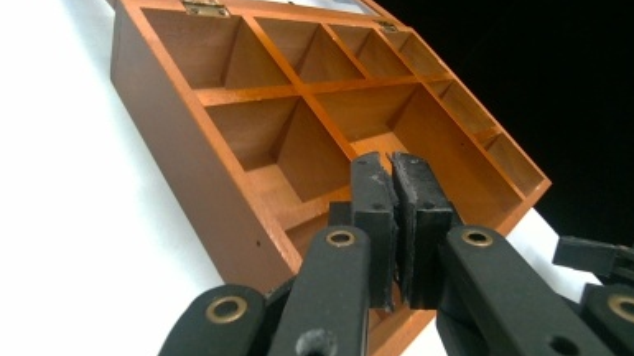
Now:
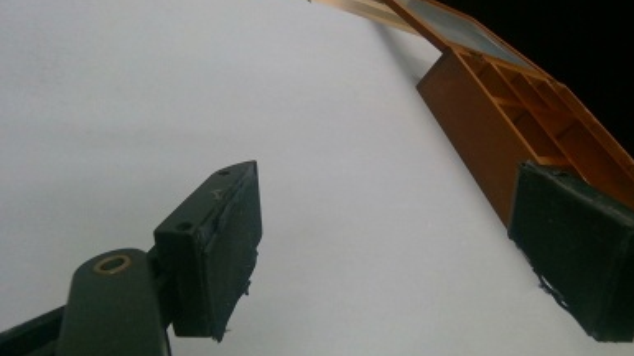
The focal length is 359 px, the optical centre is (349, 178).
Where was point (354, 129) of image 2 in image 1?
out of view
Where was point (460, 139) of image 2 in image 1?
[174, 176]
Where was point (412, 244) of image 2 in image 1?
out of view
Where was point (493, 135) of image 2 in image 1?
[204, 175]
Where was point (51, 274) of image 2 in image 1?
out of view
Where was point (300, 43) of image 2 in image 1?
out of view
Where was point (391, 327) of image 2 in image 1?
out of view
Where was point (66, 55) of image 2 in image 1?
out of view
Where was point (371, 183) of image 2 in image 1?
out of view
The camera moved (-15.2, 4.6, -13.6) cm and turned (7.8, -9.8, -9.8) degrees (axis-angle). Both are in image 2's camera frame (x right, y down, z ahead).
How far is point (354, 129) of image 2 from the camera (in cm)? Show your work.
Same point in image 1: out of view, so can't triangulate
Depth by eye ≈ 26.1 cm
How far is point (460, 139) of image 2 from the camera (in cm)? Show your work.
Same point in image 1: (174, 176)
Lens distortion: small
Corrected for the turn = (174, 176) rotated by (-7.8, 9.8, 9.8) degrees = (243, 201)
Shift in x = 243 - 460 = -217 px
Pixels from centre = 243 - 349 = -106 px
Depth = (focal length × move right - pixels from centre × move ahead) / shift = (359 × (-15.2) - (-106) × (-13.6)) / (-217) = (-5456.8 - 1441.6) / (-217) = -6898.4 / (-217) = 31.8 cm
